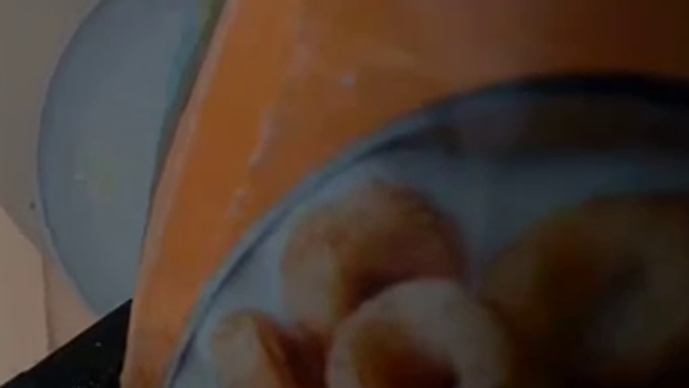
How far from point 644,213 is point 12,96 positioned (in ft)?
1.220

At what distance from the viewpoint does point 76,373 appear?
7.0 cm

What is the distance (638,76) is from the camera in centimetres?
5.2

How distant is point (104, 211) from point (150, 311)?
0.317 metres

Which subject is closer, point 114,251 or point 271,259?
point 271,259

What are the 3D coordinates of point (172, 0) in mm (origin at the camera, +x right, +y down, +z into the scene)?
(-101, -113, 369)

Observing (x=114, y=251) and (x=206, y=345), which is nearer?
(x=206, y=345)

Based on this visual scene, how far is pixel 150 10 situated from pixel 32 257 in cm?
16.1

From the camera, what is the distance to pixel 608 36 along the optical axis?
5.1cm

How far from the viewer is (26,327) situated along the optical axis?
13.94 inches

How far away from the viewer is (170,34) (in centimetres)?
36.8

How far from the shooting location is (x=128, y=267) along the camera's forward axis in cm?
36.0

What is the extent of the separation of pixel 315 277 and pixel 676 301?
2.8 cm

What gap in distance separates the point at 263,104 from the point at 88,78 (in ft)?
1.101

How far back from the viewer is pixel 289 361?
0.056 metres

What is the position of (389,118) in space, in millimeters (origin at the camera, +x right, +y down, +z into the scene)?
(3, -6, 53)

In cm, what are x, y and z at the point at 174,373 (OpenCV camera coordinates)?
(-1.7, 1.8, 6.1)

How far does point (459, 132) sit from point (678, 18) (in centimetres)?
1.7

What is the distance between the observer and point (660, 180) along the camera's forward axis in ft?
0.174

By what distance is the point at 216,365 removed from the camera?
0.192 ft
